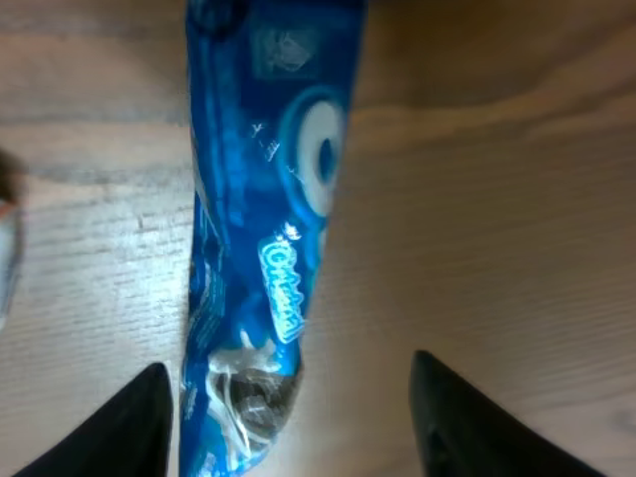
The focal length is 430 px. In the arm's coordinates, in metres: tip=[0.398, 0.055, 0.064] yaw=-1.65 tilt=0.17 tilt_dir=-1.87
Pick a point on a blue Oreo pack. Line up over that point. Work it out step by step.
Blue Oreo pack: pixel (273, 47)
Where the gripper would land: (260, 302)
Offset right in the image ≈ 0.005 m
Offset up in the image ≈ 0.069 m
Image right, in the arm's axes = (cos(yaw), sin(yaw)) = (cos(-1.65), sin(-1.65)) = (-0.079, -0.997)
Image up, in the arm's axes = (-sin(yaw), cos(yaw)) = (0.997, -0.079)
Move = offset right · image right + offset up · image up = 0.005 · (-0.079, -0.997) + 0.069 · (0.997, -0.079) = (0.068, -0.010) m
New position = tip + move = (0.398, 0.055) + (0.068, -0.010) = (0.466, 0.045) m
Length of the move = √(0.068² + (-0.010)²) = 0.069 m
Lined up before the move (within 0.02 m)? 0.069 ≥ 0.02, so no
